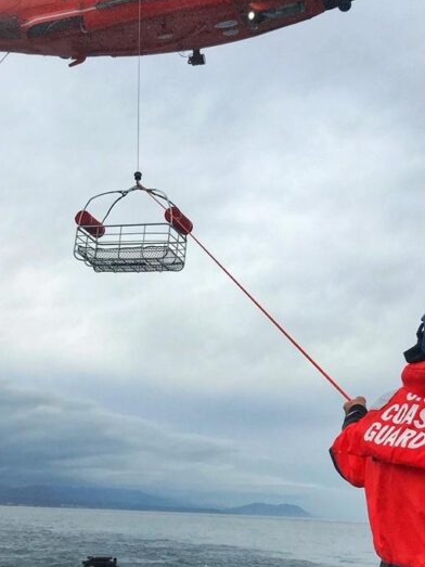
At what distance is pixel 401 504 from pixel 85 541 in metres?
39.4

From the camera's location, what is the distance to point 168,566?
24037 mm

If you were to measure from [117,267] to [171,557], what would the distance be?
2295 cm

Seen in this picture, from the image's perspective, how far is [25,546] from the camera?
33153mm

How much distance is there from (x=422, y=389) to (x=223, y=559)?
28.4 meters

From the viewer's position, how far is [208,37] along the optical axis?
31.7 ft

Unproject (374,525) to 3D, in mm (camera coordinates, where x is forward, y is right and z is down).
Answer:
(2546, 455, 680)

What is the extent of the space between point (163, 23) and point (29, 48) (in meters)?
1.88

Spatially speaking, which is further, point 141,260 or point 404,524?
point 141,260

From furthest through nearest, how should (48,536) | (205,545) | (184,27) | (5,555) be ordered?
(48,536) → (205,545) → (5,555) → (184,27)

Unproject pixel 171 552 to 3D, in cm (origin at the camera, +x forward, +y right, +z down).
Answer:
(3127, -145, 941)

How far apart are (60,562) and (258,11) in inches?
771

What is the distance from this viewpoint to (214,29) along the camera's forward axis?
9.53 metres

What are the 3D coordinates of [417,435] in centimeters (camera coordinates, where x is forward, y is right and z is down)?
(245, 56, 41)

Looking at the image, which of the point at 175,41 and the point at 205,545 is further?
the point at 205,545

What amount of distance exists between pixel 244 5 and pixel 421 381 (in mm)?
7471

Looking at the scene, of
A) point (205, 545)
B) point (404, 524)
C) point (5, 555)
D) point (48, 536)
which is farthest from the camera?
point (48, 536)

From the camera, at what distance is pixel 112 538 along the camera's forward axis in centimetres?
4563

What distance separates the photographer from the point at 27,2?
33.3 feet

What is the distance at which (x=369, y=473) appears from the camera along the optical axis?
8.62 feet

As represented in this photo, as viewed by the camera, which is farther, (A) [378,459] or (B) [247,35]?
(B) [247,35]

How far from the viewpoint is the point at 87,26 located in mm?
9604

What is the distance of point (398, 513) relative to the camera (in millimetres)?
2494
